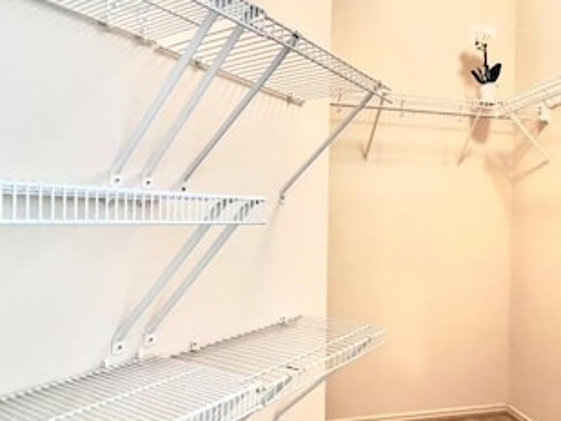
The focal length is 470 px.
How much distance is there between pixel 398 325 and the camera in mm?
2720

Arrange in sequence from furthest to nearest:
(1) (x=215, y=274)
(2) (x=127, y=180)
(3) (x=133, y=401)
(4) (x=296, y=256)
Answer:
(4) (x=296, y=256) → (1) (x=215, y=274) → (2) (x=127, y=180) → (3) (x=133, y=401)

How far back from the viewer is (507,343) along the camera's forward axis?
109 inches

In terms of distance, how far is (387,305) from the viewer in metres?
2.71

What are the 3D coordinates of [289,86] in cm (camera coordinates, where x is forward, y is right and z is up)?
(145, 4, 37)

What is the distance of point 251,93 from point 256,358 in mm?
627

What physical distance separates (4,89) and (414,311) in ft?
7.81

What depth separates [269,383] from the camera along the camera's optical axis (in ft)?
3.17

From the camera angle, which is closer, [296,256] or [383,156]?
[296,256]

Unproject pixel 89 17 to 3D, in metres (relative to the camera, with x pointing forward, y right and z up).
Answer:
(1.01, -0.36, 0.38)

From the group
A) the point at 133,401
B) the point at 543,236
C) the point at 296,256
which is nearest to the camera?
the point at 133,401

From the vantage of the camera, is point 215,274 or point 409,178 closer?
point 215,274

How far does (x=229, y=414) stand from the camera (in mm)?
905

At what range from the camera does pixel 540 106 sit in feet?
8.13

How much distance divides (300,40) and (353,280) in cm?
190

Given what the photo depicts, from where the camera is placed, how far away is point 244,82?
4.39 ft

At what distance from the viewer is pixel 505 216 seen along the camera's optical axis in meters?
2.78

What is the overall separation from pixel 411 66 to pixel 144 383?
2397mm

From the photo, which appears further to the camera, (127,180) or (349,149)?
(349,149)

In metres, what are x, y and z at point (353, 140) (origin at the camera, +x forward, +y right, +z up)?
(2.70, 0.45, 0.40)

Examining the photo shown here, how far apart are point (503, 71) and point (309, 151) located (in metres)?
1.90

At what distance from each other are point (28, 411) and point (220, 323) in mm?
520

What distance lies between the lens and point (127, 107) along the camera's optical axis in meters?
1.07
